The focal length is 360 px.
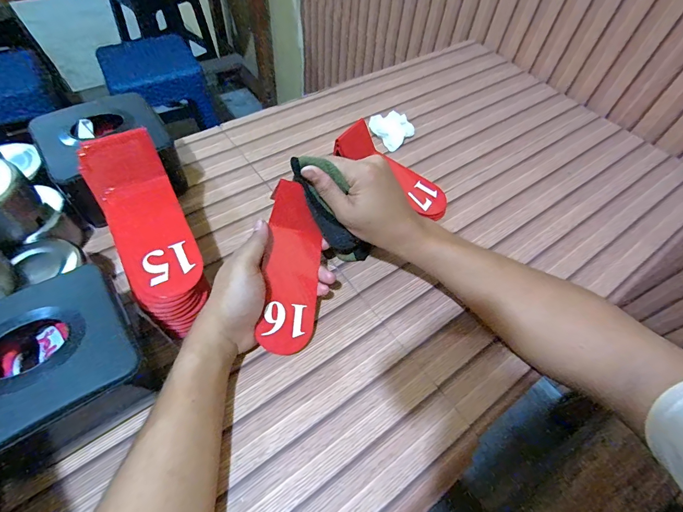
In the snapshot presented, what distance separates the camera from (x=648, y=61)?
0.565 metres

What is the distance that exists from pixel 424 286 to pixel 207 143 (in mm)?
374

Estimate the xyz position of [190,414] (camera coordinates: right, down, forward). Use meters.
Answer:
(-0.117, 0.122, 0.277)

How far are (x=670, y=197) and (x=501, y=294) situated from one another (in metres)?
0.408

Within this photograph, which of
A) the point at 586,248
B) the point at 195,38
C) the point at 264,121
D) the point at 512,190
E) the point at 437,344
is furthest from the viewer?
the point at 195,38

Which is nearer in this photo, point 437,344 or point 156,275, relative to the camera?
point 156,275

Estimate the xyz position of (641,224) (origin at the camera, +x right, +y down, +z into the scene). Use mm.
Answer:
(414, -43, 495)

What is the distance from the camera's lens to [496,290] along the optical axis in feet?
1.134

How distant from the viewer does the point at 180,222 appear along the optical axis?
361 mm

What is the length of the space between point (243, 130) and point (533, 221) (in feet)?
1.458

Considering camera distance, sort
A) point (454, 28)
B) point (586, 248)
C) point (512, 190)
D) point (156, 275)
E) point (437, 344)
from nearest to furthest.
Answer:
1. point (156, 275)
2. point (437, 344)
3. point (586, 248)
4. point (512, 190)
5. point (454, 28)

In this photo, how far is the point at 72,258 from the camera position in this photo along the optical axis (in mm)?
353

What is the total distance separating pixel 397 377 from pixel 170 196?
0.295 metres

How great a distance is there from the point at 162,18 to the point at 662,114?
6.232 feet

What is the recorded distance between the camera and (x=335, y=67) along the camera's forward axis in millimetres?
1211

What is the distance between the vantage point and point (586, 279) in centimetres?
44.6

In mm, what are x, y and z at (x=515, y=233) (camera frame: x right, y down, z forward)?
(233, -29, 479)

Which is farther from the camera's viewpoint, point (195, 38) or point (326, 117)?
point (195, 38)

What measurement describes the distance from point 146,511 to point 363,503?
0.163 metres

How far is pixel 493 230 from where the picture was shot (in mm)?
481

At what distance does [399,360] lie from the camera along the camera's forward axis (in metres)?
0.368

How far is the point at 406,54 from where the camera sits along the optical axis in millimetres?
964

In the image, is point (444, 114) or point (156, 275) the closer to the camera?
point (156, 275)
